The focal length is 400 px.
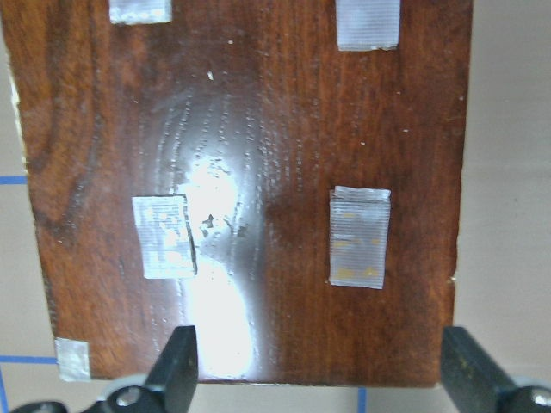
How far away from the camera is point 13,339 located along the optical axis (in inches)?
20.21

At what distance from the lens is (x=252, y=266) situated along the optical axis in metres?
0.244

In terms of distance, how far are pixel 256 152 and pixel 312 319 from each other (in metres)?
0.109

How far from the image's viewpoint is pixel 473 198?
427 mm

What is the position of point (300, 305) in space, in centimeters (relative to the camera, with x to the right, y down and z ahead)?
(1.4, 6.0, 24.7)

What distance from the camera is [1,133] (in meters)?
0.461

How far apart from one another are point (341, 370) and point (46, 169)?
222mm

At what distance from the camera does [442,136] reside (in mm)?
219

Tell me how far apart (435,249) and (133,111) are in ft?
0.631

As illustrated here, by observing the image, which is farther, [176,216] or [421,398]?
[421,398]

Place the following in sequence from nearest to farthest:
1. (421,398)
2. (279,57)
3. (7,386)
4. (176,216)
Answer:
(279,57), (176,216), (421,398), (7,386)

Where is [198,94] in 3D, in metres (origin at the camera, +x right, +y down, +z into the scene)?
(-0.045, -0.064, 0.225)

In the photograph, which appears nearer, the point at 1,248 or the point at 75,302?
the point at 75,302

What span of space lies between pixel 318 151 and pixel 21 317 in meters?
0.479

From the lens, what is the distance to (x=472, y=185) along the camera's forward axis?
1.394 feet

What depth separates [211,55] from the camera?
22.0 centimetres

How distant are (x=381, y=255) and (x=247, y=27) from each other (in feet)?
0.488

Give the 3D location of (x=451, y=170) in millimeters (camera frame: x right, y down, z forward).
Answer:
(97, -21, 223)

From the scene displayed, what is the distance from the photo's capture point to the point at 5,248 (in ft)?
1.604

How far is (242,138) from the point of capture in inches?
8.99

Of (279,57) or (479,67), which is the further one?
(479,67)

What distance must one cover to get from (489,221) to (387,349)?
25.3 centimetres

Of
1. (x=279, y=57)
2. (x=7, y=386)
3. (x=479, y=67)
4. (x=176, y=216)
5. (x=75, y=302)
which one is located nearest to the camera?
(x=279, y=57)
